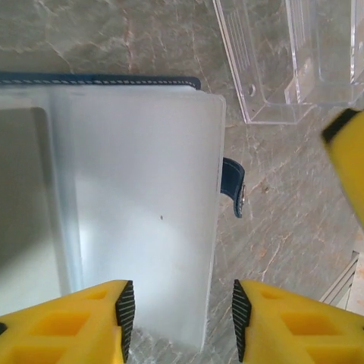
Comparing the spot at (76, 78) with the spot at (317, 321), the object at greater depth is the spot at (76, 78).
Of the two, the spot at (21, 203) and the spot at (340, 328), the one nearest the camera is the spot at (340, 328).
The estimated depth of the spot at (300, 324) from the camera is 71 millimeters.
The Euclidean distance from the spot at (280, 90) to the spot at (300, 324) measures 177 millimeters.
The direct distance between the spot at (76, 78) and the spot at (340, 328) works out to 109 millimeters.
Along the camera's viewing axis, the spot at (209, 74) is 157 millimeters out.
Along the camera's viewing axis, the spot at (280, 90) is 212 millimeters out.
The vector from the spot at (317, 321) to the spot at (209, 74) has a length of 127 millimeters.
